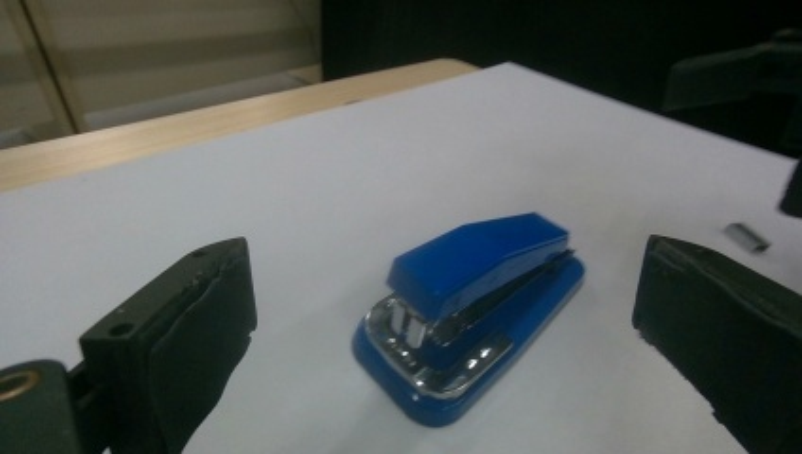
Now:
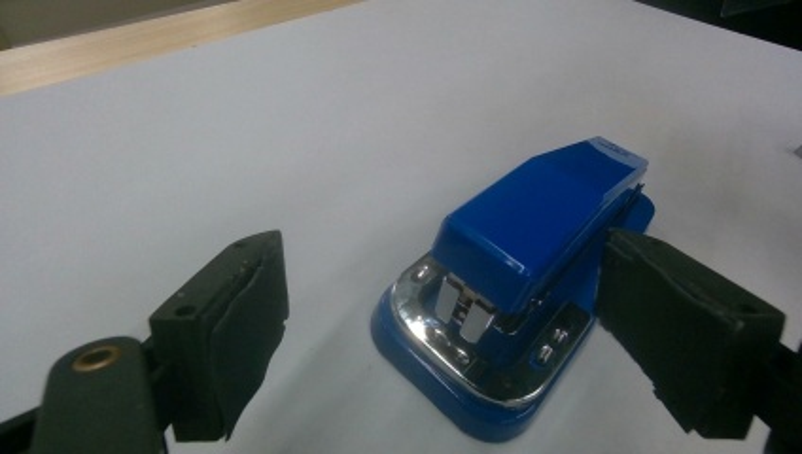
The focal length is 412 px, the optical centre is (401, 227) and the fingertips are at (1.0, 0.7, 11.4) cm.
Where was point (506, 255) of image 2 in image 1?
[426, 282]
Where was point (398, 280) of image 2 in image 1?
[372, 309]
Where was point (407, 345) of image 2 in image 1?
[373, 352]
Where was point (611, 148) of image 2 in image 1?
[540, 221]
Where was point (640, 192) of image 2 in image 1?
[571, 255]
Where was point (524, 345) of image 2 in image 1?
[458, 356]
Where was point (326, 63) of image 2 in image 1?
[341, 147]
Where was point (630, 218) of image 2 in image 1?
[563, 274]
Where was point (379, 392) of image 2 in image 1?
[351, 386]
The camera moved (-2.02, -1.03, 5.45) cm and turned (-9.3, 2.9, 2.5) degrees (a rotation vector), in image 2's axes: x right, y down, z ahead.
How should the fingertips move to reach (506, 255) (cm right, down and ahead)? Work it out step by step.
In image 1: (426, 282)
Lens distortion: small
Corrected for the turn = (426, 282) rotated by (9.3, -2.9, -2.5) degrees = (406, 214)
Disparity in x = 406 − 506 = -100 px
Pixels from centre = 406 − 401 = 5 px
Depth = (focal length × move right − pixels from centre × move ahead) ÷ disparity = (412 × (-2.02) − 5 × 5.45) ÷ (-100) = (-832.24 − 27.25) ÷ (-100) = -859.49 ÷ (-100) = 8.6 cm
Right of the camera = (x − centre x) × depth ÷ focal length = (506 − 401) × 8.6 ÷ 412 = 2.2 cm
Down from the camera = (y − centre y) × depth ÷ focal length = (255 − 227) × 8.6 ÷ 412 = 0.6 cm
From the fingertips = (right, down, depth) − fingertips = (2.2, 0.6, 8.6) − (1.0, 0.7, 11.4) = (1.2, -0.1, -2.8) cm
Between the fingers? maybe
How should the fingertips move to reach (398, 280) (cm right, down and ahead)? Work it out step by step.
In image 1: (372, 309)
Lens distortion: small
Corrected for the turn = (372, 309) rotated by (9.3, -2.9, -2.5) degrees = (354, 243)
Disparity in x = 354 − 398 = -44 px
Pixels from centre = 354 − 401 = -47 px
Depth = (focal length × move right − pixels from centre × move ahead) ÷ disparity = (412 × (-2.02) − (-47) × 5.45) ÷ (-44) = (-832.24 − (-256.15)) ÷ (-44) = -576.09 ÷ (-44) = 13.1 cm
Right of the camera = (x − centre x) × depth ÷ focal length = (398 − 401) × 13.1 ÷ 412 = -0.1 cm
Down from the camera = (y − centre y) × depth ÷ focal length = (280 − 227) × 13.1 ÷ 412 = 1.7 cm
From the fingertips = (right, down, depth) − fingertips = (-0.1, 1.7, 13.1) − (1.0, 0.7, 11.4) = (-1.1, 1.0, 1.7) cm
Between the fingers? maybe
